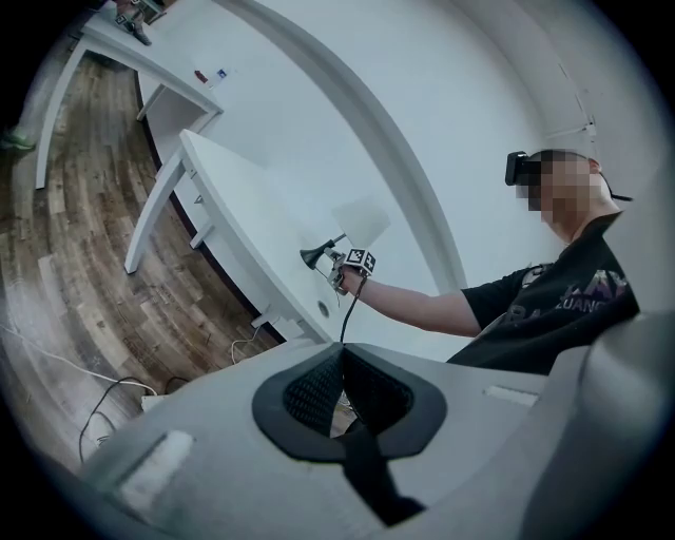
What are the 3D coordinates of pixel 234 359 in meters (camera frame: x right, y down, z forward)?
(-0.619, 0.557, 0.776)

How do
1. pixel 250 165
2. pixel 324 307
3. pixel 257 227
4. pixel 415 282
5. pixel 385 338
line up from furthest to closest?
pixel 385 338 → pixel 415 282 → pixel 250 165 → pixel 324 307 → pixel 257 227

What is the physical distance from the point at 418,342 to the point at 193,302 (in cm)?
165.5

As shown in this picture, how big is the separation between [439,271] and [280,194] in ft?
3.74

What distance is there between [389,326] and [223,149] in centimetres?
140.1

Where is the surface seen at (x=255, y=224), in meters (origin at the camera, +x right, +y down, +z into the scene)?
(-0.239, -0.121, 0.425)

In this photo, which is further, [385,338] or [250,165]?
[385,338]

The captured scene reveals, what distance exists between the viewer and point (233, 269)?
998mm

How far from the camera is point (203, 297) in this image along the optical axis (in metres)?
0.80

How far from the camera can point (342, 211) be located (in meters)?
0.54

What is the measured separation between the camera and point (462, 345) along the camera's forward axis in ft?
4.05

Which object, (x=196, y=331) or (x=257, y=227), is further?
(x=196, y=331)

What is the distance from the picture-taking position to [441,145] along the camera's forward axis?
642 millimetres

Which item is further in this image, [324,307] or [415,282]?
[415,282]

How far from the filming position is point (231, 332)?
0.86 m

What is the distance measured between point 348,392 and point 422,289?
1.12m

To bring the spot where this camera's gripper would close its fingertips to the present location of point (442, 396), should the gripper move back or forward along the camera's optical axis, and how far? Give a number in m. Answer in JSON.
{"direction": "back", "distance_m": 0.065}

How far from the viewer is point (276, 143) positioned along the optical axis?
0.76 m

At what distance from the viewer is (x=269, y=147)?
2.513 feet

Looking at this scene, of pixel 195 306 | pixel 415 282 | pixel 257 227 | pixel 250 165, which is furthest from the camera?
pixel 415 282

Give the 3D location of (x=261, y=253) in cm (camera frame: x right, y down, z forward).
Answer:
(-19.5, -3.1, 37.9)

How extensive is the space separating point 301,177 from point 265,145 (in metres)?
0.31

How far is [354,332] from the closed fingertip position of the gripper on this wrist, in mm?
1152

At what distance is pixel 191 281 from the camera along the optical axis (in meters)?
0.78

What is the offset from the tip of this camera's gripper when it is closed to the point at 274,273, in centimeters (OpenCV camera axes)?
(-17.0, -3.4, 28.1)

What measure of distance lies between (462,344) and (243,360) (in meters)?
1.84

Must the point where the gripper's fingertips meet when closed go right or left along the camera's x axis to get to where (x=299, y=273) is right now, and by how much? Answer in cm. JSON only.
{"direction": "left", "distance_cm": 13.7}
